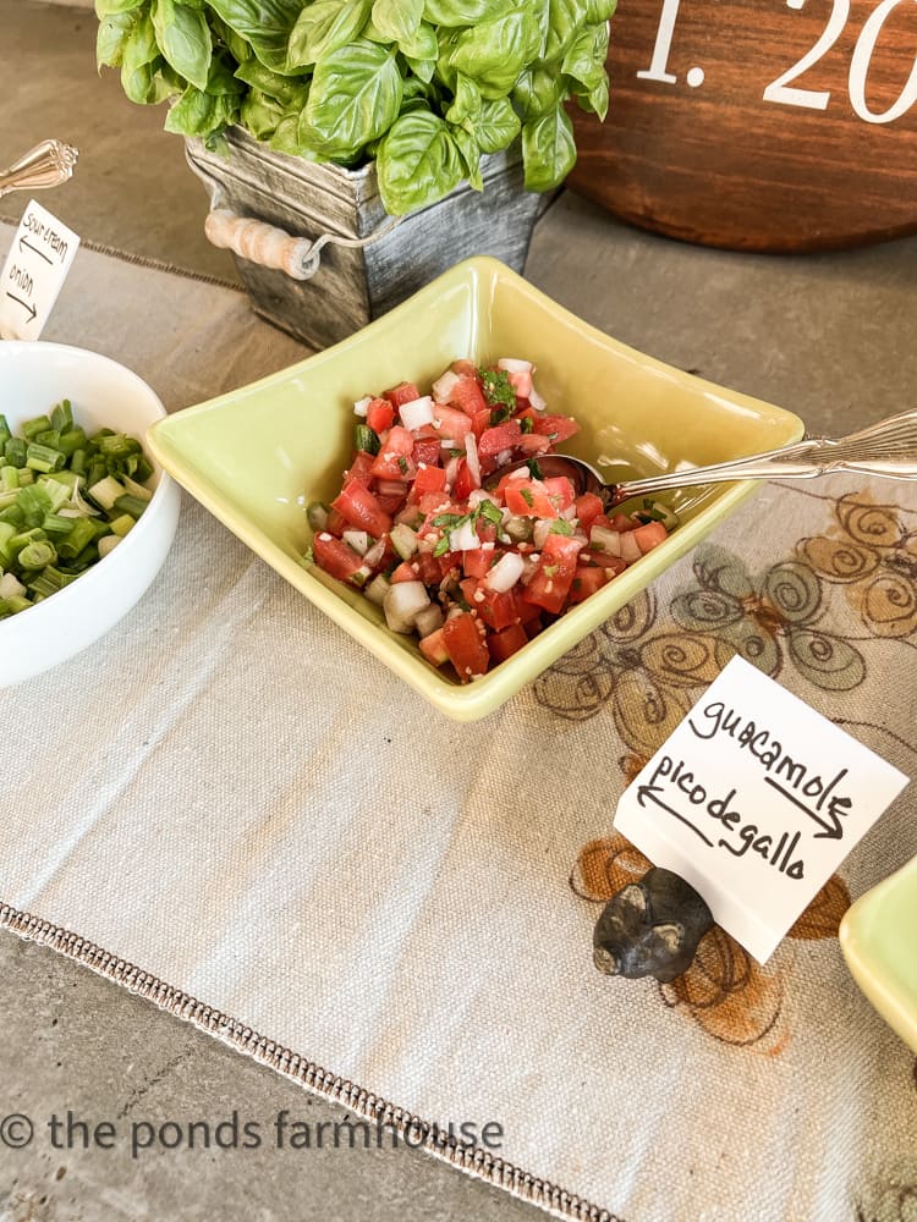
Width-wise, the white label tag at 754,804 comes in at 5.7 centimetres.
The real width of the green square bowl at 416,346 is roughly 14.3 centimetres.
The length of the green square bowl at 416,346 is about 20.5 centimetres.
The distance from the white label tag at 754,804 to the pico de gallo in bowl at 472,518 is 11.7 centimetres.
